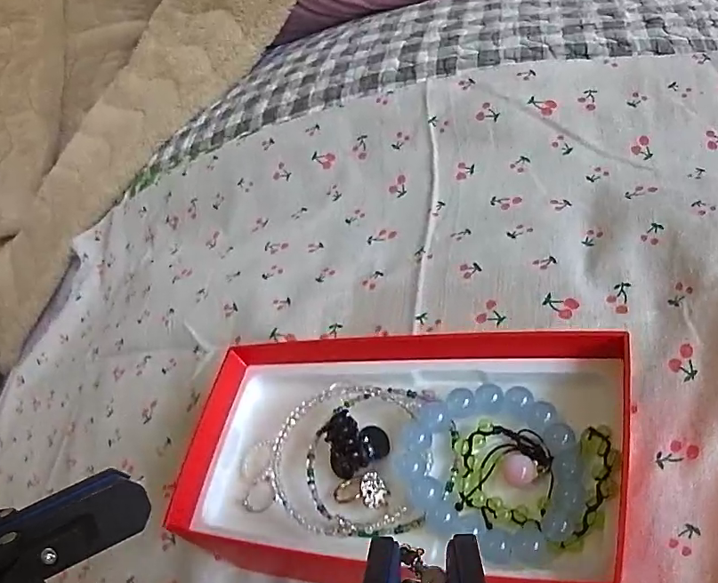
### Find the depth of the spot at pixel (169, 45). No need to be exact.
Somewhere near 59 centimeters.

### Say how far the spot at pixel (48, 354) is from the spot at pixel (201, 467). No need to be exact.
I'd say 36 centimeters.

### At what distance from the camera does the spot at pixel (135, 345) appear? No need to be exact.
Its depth is about 38 centimeters.

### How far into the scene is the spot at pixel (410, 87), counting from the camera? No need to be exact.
About 37 centimeters.

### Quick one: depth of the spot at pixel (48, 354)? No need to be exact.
I'd say 49 centimeters.

